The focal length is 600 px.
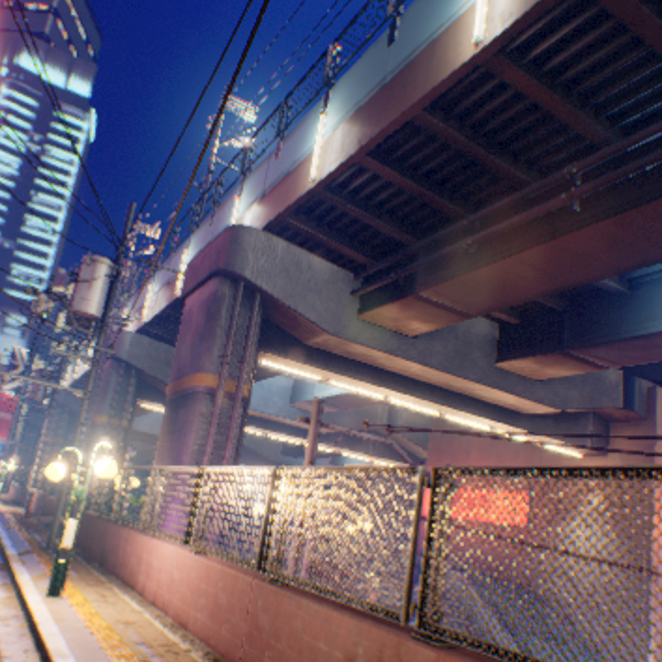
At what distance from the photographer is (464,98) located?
11.7m

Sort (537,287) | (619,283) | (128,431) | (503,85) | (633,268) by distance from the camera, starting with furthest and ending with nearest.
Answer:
(128,431)
(619,283)
(537,287)
(633,268)
(503,85)

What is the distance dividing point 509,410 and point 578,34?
47.6 feet

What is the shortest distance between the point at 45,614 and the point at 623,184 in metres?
11.5

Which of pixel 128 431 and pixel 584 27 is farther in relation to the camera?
pixel 128 431

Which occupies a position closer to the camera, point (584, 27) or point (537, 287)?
point (584, 27)

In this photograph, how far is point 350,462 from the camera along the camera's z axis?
54879mm

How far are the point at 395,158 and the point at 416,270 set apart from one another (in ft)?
10.4

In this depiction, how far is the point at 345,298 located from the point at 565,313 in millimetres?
6503

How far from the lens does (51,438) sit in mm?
44948

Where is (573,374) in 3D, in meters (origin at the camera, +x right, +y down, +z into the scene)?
(8.34, 1.69, 22.34)

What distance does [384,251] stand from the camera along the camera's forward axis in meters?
17.4

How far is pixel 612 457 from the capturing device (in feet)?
80.4

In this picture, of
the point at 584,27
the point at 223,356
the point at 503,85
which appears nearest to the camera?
the point at 584,27

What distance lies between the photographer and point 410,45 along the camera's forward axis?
12.2 m

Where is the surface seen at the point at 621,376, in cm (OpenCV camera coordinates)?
(1080, 190, 2426)

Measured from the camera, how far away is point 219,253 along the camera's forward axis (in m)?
16.5

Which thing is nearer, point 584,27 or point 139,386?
point 584,27

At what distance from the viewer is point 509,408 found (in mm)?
22340

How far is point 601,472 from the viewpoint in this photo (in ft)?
11.5

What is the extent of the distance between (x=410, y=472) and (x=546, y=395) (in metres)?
17.9

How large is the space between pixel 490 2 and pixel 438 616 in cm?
961

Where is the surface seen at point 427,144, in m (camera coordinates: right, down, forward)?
(1.87, -3.75, 13.06)
